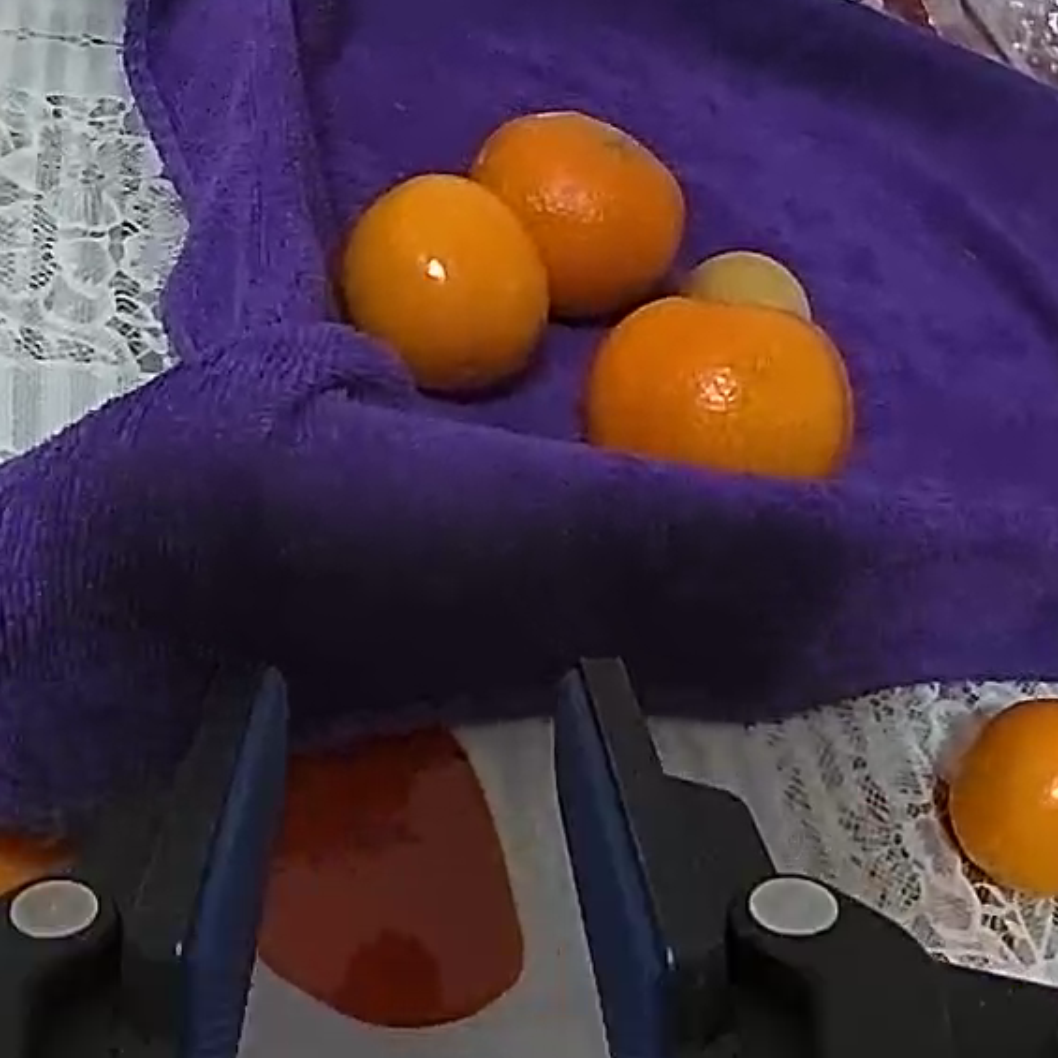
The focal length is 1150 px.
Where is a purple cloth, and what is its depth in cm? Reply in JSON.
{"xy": [276, 461], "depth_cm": 12.7}
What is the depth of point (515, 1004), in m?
0.126
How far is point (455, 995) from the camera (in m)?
0.125
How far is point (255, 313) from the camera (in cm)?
14.7
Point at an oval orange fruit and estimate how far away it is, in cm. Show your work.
Location: (442, 276)
Edge pixels: (369, 207), (528, 357)
Span in the image = √((528 − 369)² + (357 − 207)²) = 219 px
Actual span ≈ 3.5 cm
Distance = focal length × actual span ÷ span in the image = 1150 × 3.5 ÷ 219 = 18.4 cm
